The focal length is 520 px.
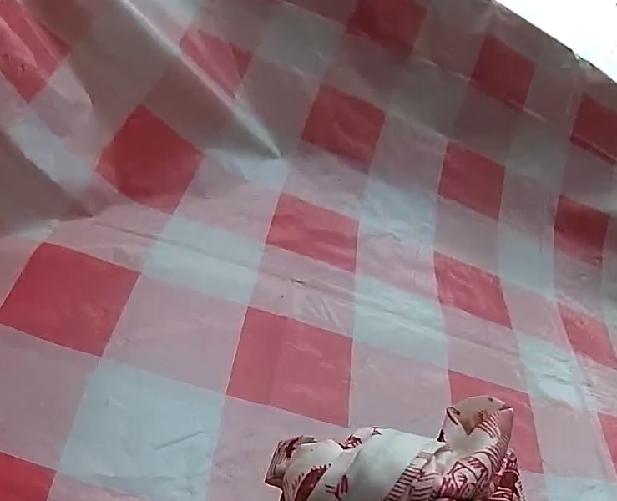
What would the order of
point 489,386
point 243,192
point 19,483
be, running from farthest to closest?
point 243,192 > point 489,386 > point 19,483

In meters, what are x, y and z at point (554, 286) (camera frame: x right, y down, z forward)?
(0.195, 0.024, 0.377)

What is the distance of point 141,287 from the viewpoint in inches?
9.50

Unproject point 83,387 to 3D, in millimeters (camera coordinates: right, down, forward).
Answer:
(-93, 51, 190)

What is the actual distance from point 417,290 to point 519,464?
12.4 cm

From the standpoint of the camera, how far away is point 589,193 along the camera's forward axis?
42.1 centimetres

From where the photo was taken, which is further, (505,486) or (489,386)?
(489,386)

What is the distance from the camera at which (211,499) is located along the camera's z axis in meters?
0.172

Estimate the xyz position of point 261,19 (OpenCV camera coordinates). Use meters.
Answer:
(-0.041, -0.184, 0.378)

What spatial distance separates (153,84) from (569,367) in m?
0.329

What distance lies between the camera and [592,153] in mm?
427

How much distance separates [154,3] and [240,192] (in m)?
0.157

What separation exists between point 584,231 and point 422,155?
0.537 ft

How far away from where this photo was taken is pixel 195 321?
0.775 ft

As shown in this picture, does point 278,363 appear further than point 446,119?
No

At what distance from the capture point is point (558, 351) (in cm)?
31.9

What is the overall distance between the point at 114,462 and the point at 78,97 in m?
0.201

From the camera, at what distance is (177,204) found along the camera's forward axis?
296mm

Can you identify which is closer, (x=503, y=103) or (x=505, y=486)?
(x=505, y=486)

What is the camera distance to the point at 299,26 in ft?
1.267

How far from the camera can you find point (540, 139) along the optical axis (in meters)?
0.420

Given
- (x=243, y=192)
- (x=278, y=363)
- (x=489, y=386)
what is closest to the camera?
(x=278, y=363)

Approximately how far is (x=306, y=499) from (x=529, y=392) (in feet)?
0.748
